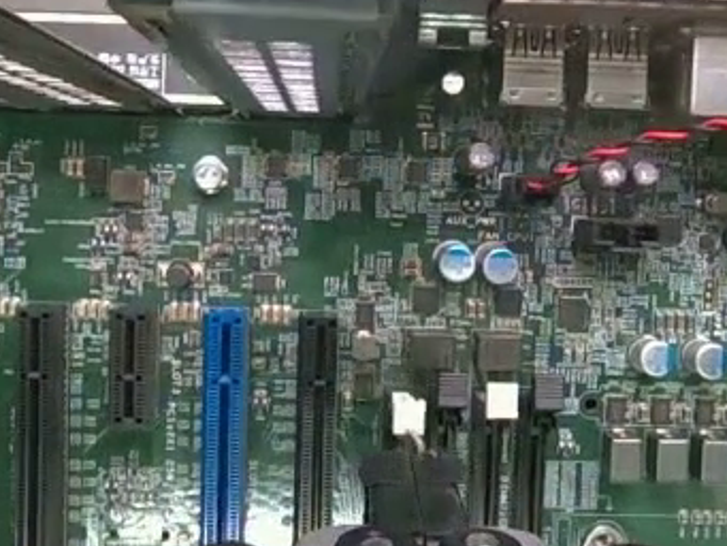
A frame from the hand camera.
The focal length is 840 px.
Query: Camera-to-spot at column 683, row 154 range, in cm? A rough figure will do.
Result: 19
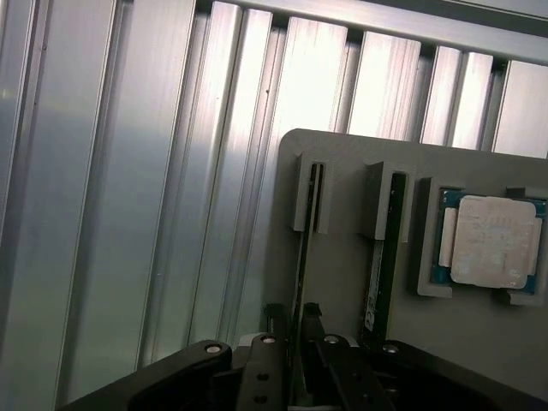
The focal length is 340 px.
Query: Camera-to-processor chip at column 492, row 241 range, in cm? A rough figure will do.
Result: 16
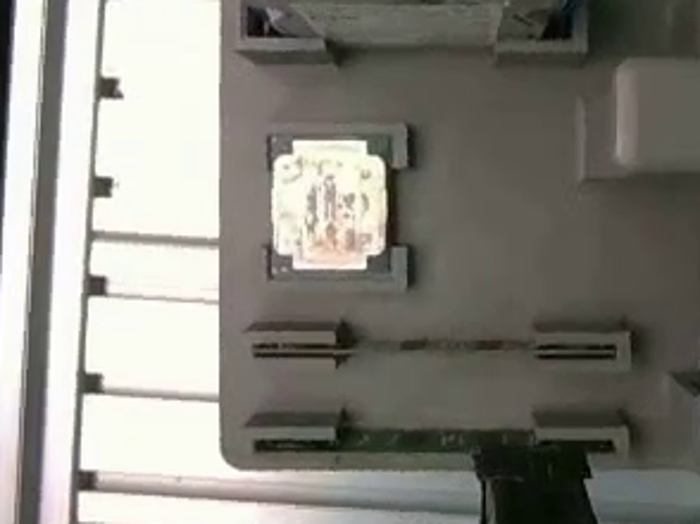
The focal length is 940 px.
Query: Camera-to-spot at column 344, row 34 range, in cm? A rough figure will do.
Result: 32
